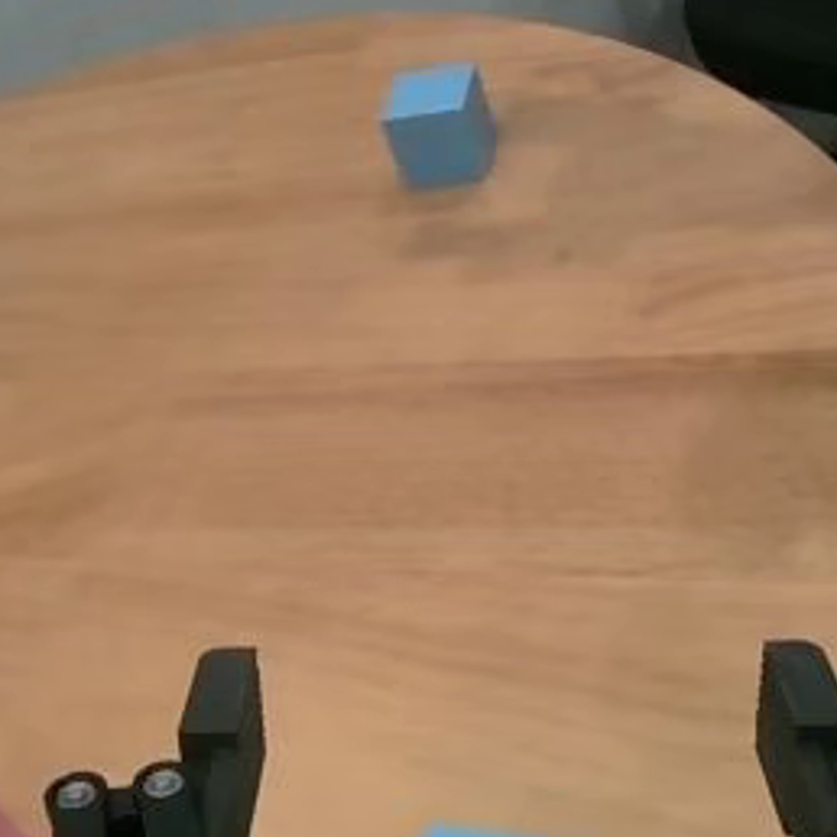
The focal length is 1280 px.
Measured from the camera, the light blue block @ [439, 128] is 17.1 in away.
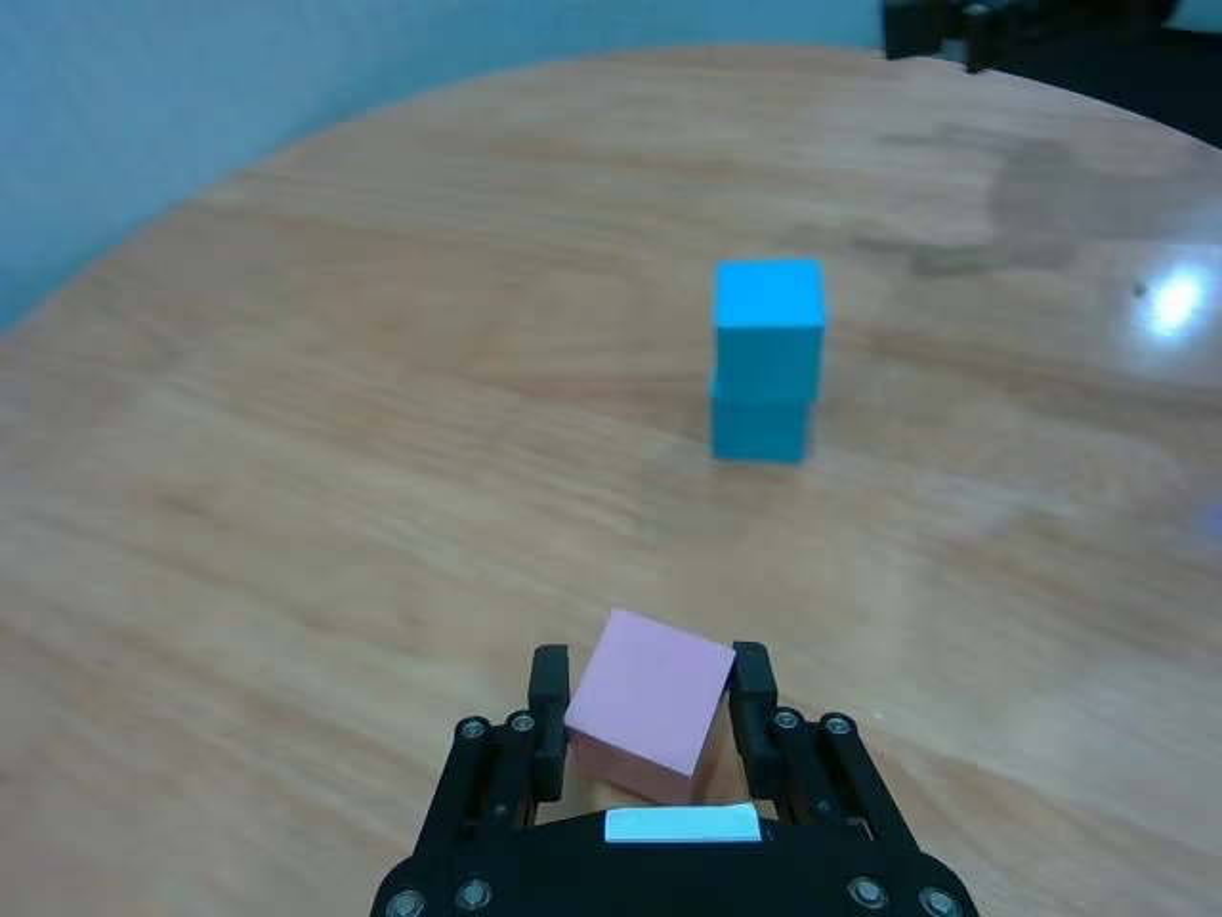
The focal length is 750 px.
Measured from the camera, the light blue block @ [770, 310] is 8.1 in away.
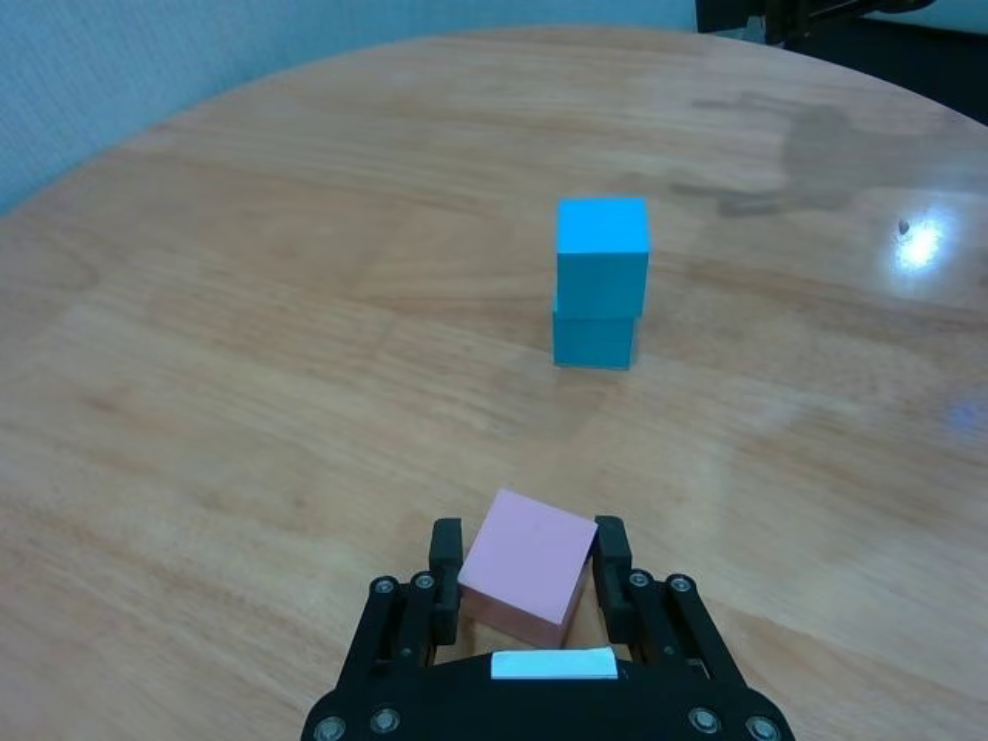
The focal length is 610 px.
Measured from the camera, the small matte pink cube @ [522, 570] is 6.4 in away.
